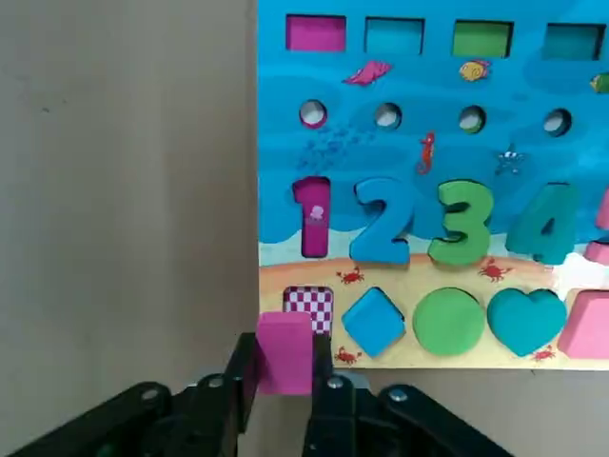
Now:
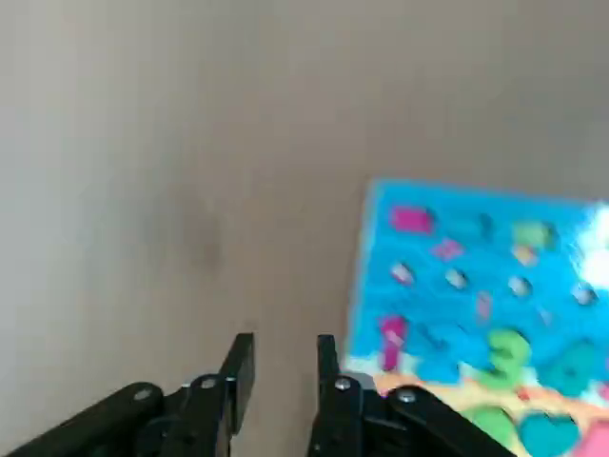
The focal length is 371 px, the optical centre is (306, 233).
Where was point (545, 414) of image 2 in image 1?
[519, 291]
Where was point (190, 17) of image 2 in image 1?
out of view
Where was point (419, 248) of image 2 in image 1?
[330, 75]
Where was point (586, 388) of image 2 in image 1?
[567, 251]
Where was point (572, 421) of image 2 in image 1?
[555, 295]
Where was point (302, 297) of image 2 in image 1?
[185, 165]
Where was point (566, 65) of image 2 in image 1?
out of view
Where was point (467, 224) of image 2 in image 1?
[391, 34]
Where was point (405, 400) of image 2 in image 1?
on the gripper
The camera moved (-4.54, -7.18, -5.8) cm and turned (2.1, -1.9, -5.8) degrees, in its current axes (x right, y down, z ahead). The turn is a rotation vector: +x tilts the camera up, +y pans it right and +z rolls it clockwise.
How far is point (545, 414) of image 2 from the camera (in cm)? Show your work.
Same point in image 1: (519, 291)
Lens distortion: small
With the camera's turn undone = (519, 291) rotated by (-2.1, 1.9, 5.8) degrees = (529, 329)
Disparity in y = 329 - 414 = -85 px
Pixels from centre = 329 - 233 = 96 px
Depth = (focal length * move down - pixels from centre * move ahead) / disparity = (371 * (-7.18) - 96 * (-5.8)) / (-85) = (-2663.78 - (-556.8)) / (-85) = -2106.98 / (-85) = 24.8 cm
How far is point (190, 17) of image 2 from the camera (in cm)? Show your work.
Same point in image 1: out of view, so can't triangulate
Depth ~ 20.0 cm
